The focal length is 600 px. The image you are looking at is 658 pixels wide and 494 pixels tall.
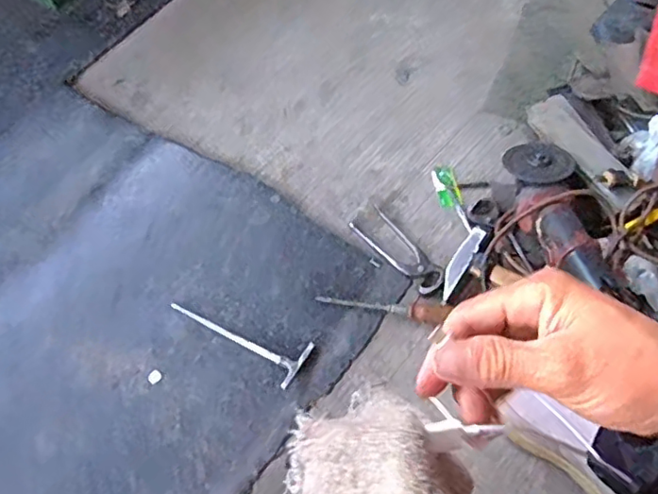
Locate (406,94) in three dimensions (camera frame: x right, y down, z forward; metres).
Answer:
(0.125, -0.243, 0.943)

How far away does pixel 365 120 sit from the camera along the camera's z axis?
3.017ft

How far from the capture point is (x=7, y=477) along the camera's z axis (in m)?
0.707

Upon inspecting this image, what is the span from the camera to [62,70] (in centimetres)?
95.6

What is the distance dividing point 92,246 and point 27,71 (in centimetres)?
33.3

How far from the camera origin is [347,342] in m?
0.752

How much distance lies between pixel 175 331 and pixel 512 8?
80.3 cm

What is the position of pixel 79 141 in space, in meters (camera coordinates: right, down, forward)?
(-0.358, -0.154, 0.904)

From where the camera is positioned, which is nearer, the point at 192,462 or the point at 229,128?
the point at 192,462

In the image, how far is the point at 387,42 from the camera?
3.287 ft

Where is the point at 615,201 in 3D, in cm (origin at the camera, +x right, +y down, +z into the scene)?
(38.3, -6.0, 76.1)

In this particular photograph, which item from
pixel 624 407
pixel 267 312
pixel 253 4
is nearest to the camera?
pixel 624 407

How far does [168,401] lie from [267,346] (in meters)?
0.129

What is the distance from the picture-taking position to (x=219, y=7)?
1.001 metres

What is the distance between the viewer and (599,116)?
0.877m

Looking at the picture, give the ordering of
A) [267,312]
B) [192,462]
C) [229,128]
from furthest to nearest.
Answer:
[229,128], [267,312], [192,462]

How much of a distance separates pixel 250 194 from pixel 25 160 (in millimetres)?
320

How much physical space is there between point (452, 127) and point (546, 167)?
18.5 centimetres

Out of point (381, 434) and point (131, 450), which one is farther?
point (131, 450)

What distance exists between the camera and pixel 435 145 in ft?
2.942

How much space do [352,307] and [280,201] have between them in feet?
0.625

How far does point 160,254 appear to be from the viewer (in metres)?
0.811

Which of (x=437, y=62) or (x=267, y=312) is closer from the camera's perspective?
(x=267, y=312)
